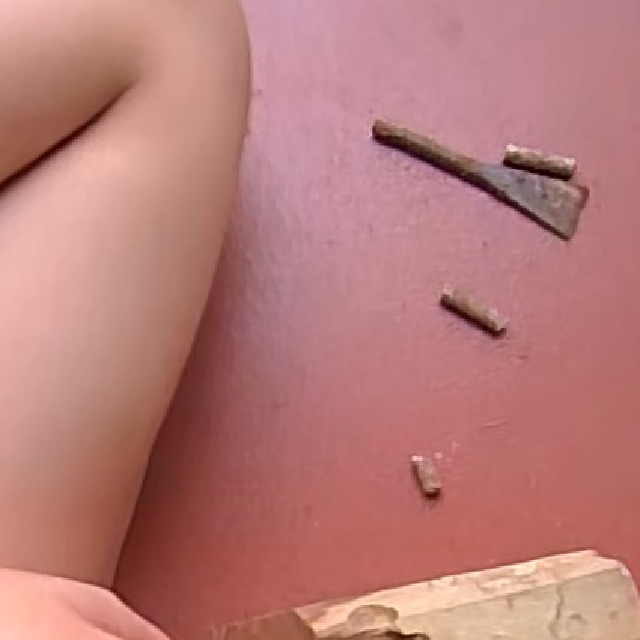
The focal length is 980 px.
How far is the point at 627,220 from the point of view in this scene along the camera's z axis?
450 millimetres

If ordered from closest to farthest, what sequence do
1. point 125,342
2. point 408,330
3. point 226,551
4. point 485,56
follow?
point 125,342
point 226,551
point 408,330
point 485,56

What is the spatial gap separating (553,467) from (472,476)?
0.03 meters

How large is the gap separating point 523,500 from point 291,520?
0.10 metres

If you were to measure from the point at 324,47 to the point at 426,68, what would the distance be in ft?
0.16

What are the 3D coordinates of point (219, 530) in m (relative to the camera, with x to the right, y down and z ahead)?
(-0.040, 0.083, 0.383)

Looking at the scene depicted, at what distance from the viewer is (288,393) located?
40.5cm

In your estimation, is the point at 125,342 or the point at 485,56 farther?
the point at 485,56

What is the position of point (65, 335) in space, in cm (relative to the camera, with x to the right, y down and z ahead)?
(-7.7, 0.5, 29.2)

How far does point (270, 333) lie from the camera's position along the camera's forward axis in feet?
1.36

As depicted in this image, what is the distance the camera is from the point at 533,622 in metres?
0.29

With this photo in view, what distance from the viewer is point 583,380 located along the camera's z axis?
41.7cm

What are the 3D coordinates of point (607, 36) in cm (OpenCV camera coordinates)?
(13.7, -13.5, 47.4)

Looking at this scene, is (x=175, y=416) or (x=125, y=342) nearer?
(x=125, y=342)

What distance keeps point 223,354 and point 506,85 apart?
187 mm

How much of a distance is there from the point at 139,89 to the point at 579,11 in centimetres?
25.8

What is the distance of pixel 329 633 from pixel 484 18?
326 millimetres

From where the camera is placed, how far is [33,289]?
0.29 m

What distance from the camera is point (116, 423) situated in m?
0.30

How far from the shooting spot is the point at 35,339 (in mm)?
289

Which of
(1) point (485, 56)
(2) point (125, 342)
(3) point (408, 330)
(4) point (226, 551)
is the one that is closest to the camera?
(2) point (125, 342)

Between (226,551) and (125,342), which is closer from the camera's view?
(125,342)

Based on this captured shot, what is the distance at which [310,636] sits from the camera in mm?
265
